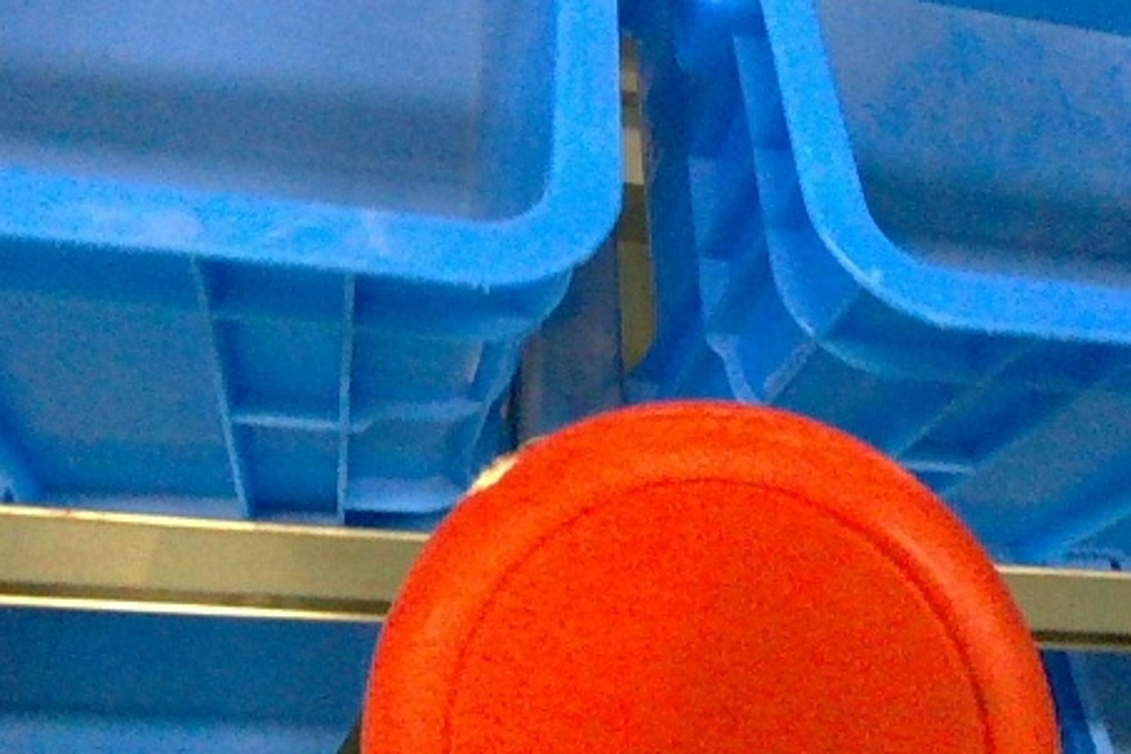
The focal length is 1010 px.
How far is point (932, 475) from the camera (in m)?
0.273
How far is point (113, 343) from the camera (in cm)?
21.2
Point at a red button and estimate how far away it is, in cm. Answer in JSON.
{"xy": [712, 667], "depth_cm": 6.3}
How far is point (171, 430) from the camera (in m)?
0.250
